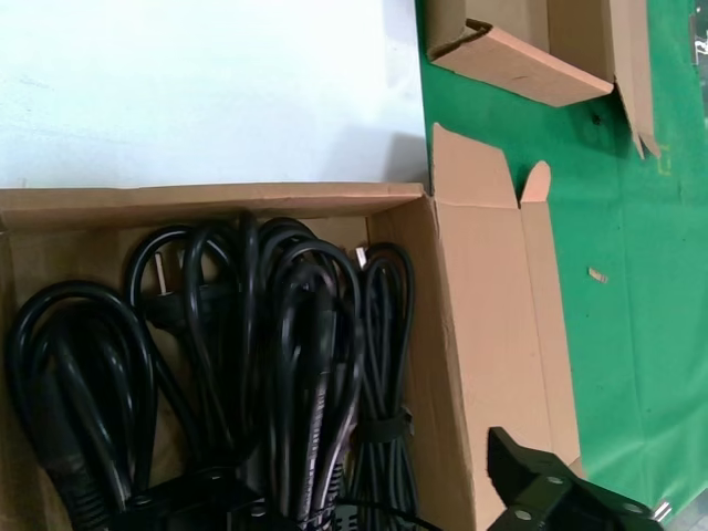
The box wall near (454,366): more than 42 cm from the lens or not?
Nope
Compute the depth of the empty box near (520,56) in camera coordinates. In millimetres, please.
304 mm
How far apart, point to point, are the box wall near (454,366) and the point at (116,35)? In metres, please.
0.228 m
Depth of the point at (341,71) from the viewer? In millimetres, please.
260 mm
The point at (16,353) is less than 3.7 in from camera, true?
Nope
